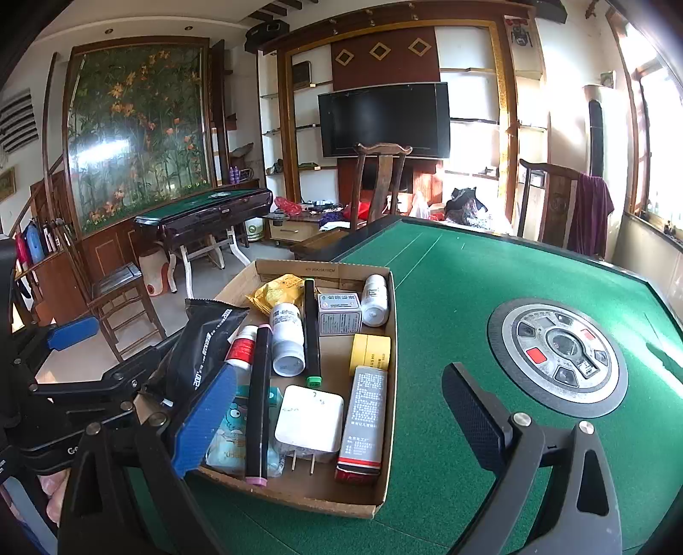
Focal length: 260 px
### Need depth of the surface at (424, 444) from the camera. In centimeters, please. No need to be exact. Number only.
17

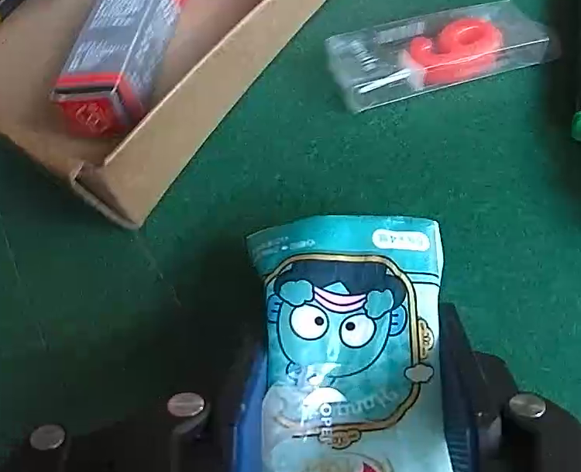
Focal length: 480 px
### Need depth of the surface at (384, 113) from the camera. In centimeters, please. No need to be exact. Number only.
17

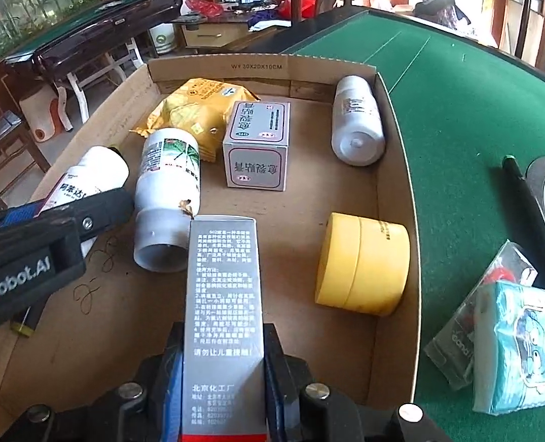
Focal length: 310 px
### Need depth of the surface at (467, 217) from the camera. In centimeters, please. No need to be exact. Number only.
17

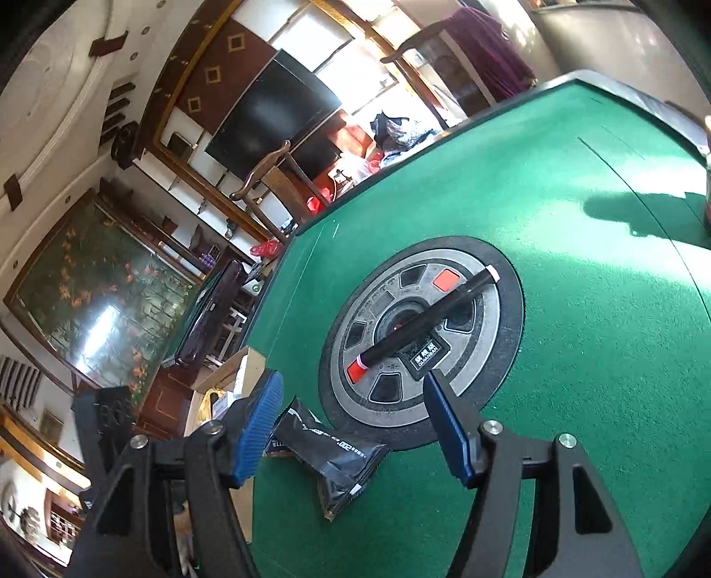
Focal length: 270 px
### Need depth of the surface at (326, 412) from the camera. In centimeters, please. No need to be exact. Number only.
27

